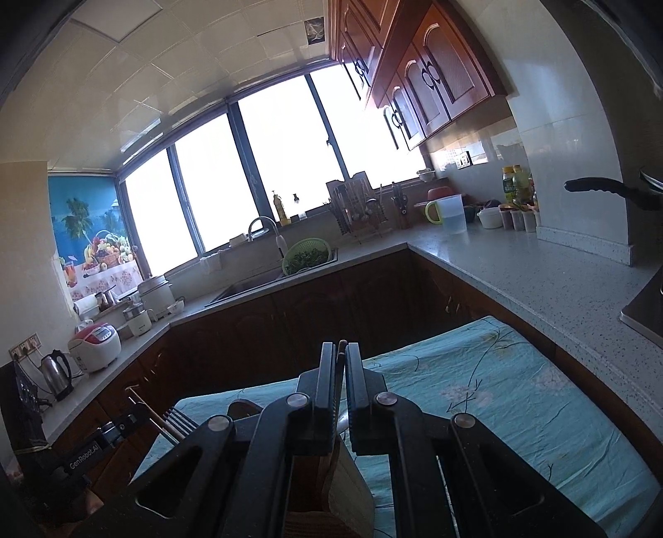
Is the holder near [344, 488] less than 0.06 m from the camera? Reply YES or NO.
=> NO
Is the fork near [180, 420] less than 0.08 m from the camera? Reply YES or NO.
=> NO
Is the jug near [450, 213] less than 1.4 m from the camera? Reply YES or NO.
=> YES
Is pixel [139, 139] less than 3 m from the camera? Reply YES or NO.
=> YES
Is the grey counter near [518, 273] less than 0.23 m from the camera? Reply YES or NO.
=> NO
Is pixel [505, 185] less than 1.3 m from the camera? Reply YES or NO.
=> YES
